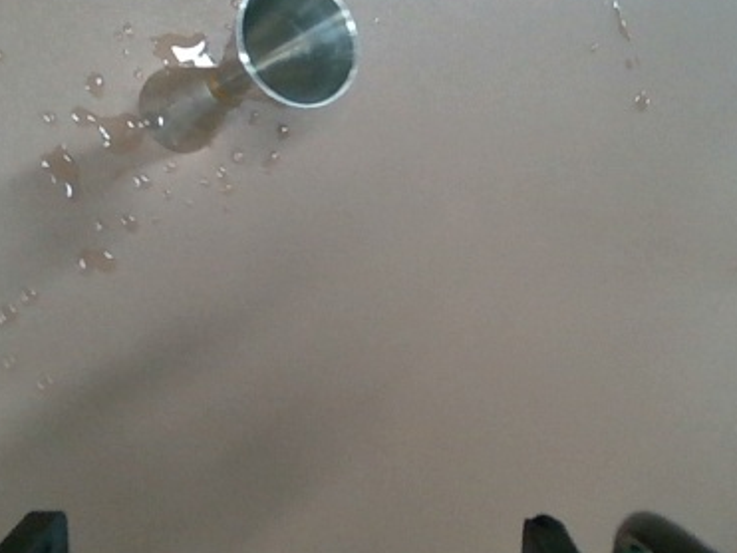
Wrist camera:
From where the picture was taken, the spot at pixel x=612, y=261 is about 53.8cm away.
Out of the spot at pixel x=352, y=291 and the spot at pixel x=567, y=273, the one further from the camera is the spot at pixel x=567, y=273.
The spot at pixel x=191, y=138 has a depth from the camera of 36.7cm.
